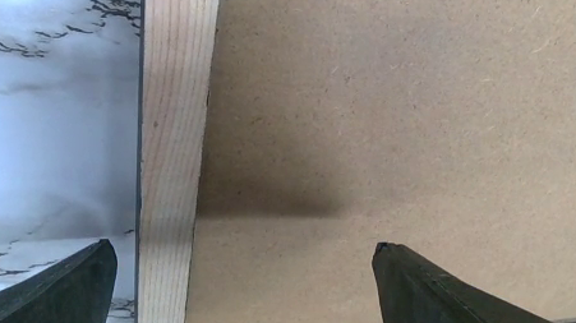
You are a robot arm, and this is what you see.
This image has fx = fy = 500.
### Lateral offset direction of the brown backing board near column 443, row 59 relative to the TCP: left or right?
right

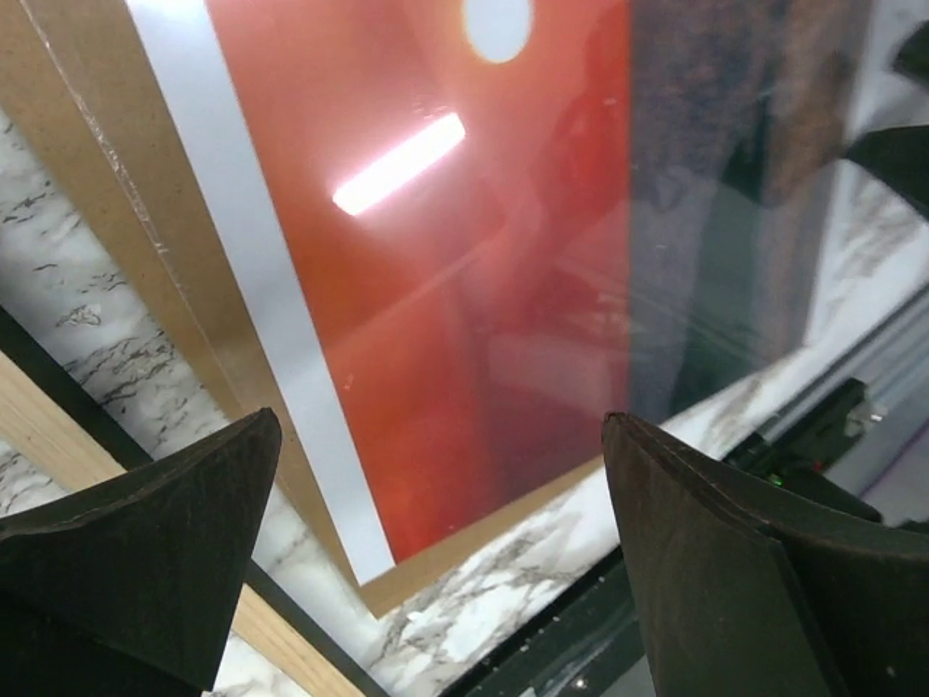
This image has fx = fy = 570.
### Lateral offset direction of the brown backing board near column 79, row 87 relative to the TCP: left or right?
left

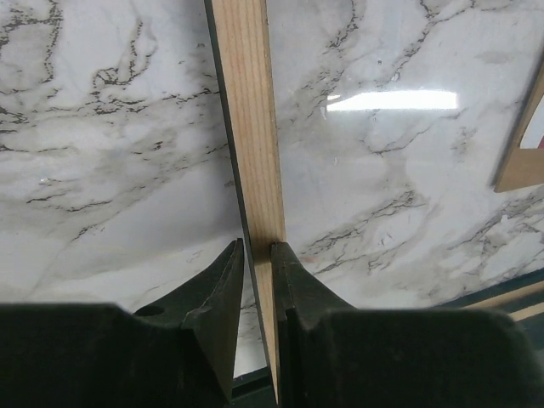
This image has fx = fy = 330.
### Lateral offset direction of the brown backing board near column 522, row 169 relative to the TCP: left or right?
right

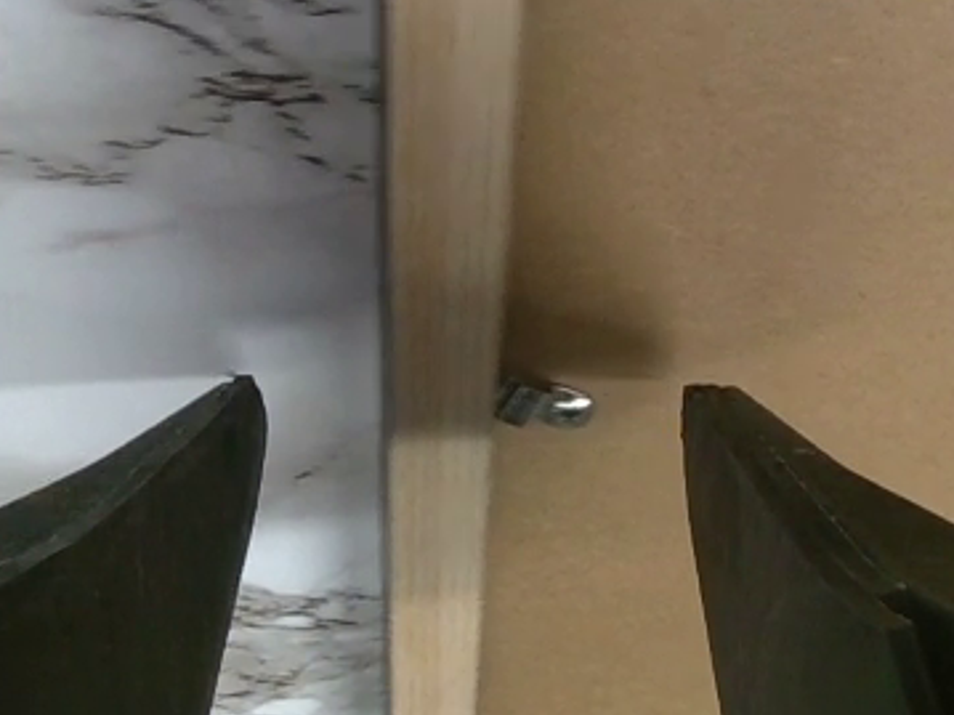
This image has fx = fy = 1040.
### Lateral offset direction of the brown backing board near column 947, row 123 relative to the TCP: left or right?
right

